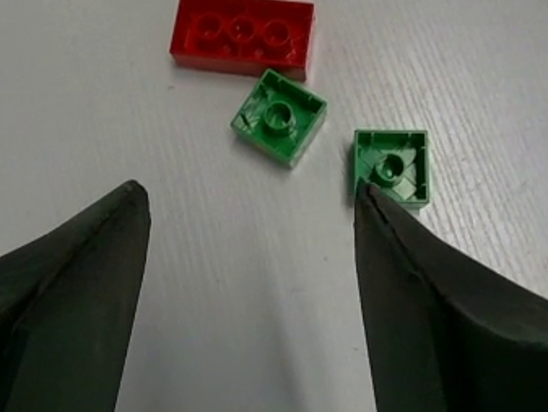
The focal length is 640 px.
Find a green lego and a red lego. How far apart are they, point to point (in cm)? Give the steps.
Green lego: at (391, 158), depth ≈ 27.9 cm
Red lego: at (231, 35), depth ≈ 29.5 cm
Gap across the image ≈ 9.0 cm
Depth gap = 29.5 - 27.9 = 1.6 cm
Distance = √(gap across the image² + depth gap²) = √(9.0² + 1.6²) = 9.1 cm
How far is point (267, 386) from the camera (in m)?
0.277
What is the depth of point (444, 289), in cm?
8.5
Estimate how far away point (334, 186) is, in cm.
29.6
